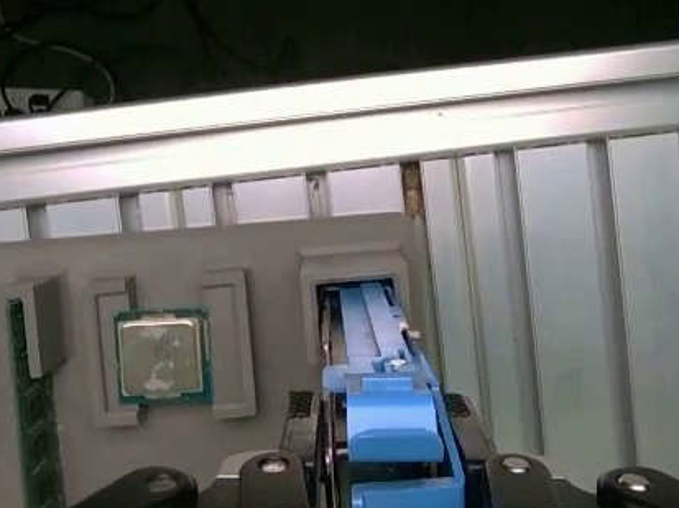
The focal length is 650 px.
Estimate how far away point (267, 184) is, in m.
0.274
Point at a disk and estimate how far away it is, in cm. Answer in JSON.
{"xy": [397, 457], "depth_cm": 11.6}
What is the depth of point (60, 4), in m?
1.098
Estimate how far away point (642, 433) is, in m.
0.280
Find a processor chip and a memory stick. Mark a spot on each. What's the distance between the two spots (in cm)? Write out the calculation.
Processor chip: at (163, 359), depth ≈ 25.6 cm
Memory stick: at (27, 424), depth ≈ 24.8 cm
Difference across the image ≈ 5.6 cm
Depth difference = 25.6 − 24.8 = 0.8 cm
Distance = √(difference across the image² + depth difference²) = √(5.6² + 0.8²) = 5.7 cm
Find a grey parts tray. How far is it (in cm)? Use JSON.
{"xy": [267, 242], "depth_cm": 26.8}
